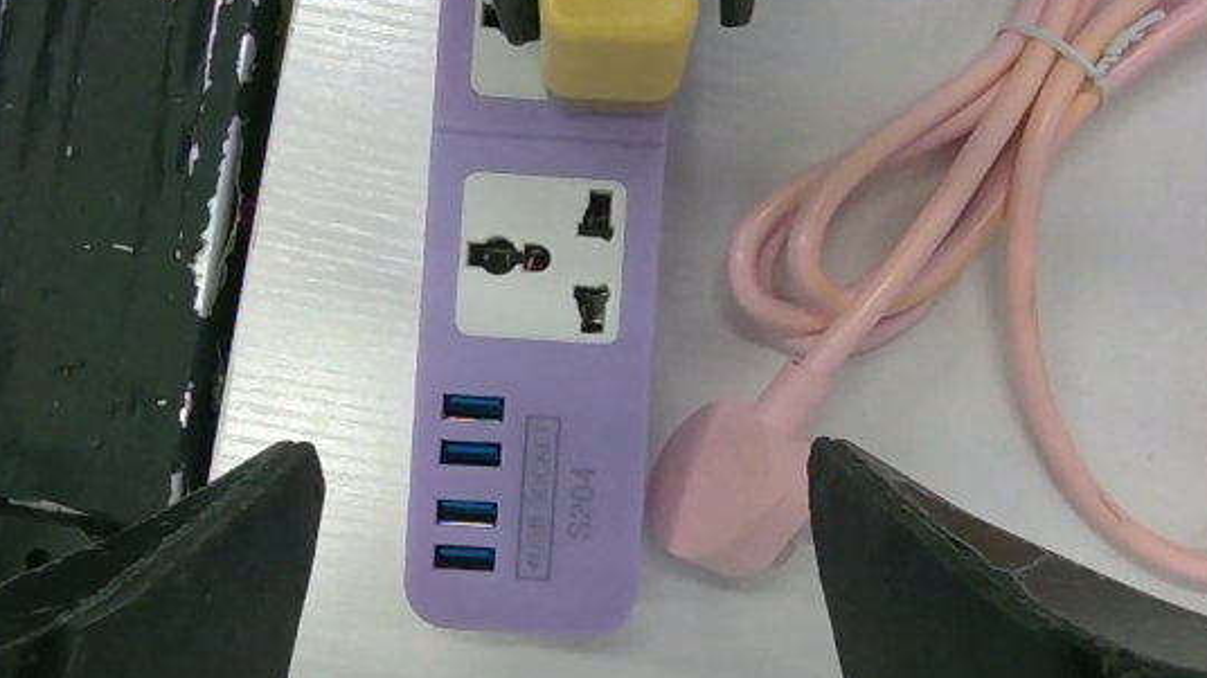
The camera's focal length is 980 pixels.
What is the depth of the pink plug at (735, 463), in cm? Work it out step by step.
Real size ≈ 3.7 cm
Edge pixels: (719, 572), (745, 401)
Size in pixels = √((745 - 719)² + (572 - 401)²) = 173 px
Distance from the camera = focal length × real size / size in pixels = 980 × 3.7 / 173 = 21.0 cm
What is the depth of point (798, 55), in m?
0.23
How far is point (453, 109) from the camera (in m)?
0.20
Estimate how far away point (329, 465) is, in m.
0.23
